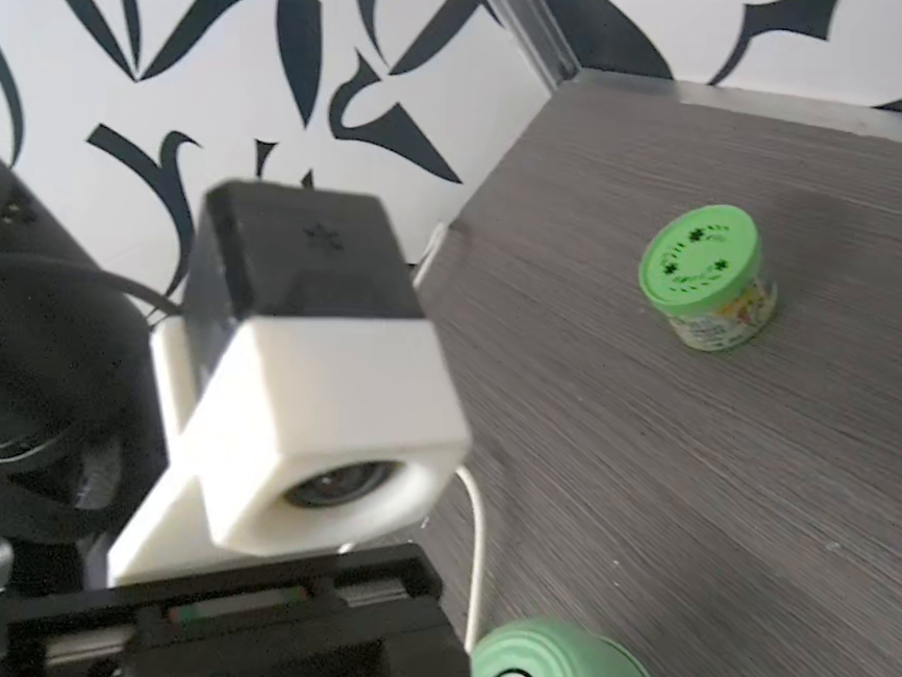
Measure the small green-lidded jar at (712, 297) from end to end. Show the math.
Real size: about 8.1 cm
Edges: (684, 214), (729, 347)
Size in pixels = sqrt((729 - 684)^2 + (347 - 214)^2) = 140 px
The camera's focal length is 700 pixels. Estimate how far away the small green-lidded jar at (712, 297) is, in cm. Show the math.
Distance = focal length * real size / size in pixels = 700 * 8.1 / 140 = 40.5 cm
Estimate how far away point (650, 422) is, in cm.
44.6
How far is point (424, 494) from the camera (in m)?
0.11
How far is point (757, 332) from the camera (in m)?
0.42
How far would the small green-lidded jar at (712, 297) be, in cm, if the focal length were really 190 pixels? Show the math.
Distance = focal length * real size / size in pixels = 190 * 8.1 / 140 = 11.0 cm
